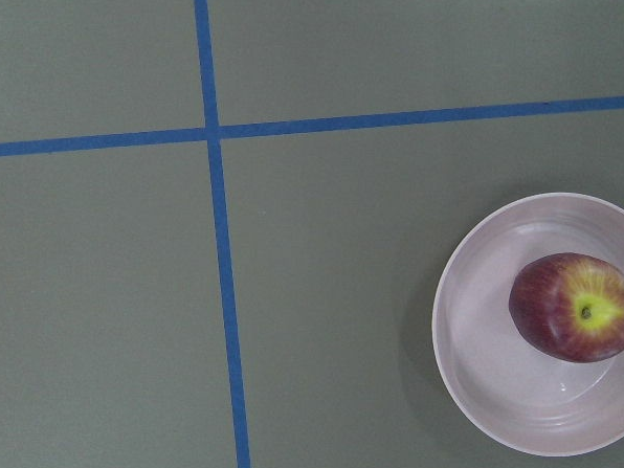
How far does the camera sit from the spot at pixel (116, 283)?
roughly 0.374 m
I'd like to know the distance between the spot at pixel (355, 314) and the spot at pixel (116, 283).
roughly 0.187 m
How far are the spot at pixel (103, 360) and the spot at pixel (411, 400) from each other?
roughly 0.244 m
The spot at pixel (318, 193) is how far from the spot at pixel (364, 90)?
roughly 0.089 m
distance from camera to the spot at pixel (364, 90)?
roughly 0.386 m
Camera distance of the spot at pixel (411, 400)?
roughly 0.386 m
